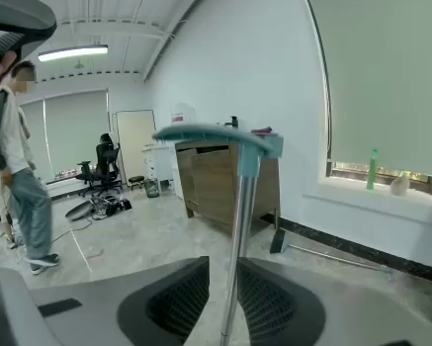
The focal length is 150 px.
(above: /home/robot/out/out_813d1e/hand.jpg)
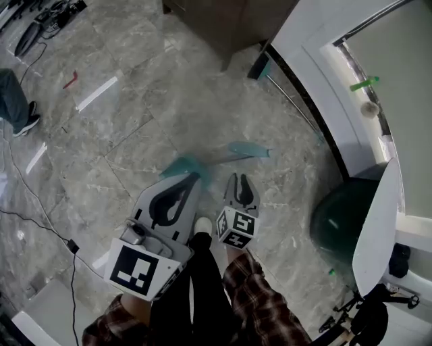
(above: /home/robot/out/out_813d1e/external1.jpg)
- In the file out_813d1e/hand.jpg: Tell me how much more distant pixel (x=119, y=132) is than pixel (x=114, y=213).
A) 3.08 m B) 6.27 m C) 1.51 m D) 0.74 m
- C
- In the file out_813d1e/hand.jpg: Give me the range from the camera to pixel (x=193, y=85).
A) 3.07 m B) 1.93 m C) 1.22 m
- B
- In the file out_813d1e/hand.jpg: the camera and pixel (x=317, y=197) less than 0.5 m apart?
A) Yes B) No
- B
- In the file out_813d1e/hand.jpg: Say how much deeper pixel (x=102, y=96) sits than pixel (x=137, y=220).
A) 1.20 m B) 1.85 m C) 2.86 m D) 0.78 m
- B
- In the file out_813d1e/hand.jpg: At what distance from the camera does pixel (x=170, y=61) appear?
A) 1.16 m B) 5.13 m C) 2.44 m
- C
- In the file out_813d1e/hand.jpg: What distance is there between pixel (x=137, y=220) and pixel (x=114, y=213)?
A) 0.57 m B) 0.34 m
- A
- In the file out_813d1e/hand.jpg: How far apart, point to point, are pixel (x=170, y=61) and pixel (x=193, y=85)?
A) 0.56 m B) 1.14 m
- B
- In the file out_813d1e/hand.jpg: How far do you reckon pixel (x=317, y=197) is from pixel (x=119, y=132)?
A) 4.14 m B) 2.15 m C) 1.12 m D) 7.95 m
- A
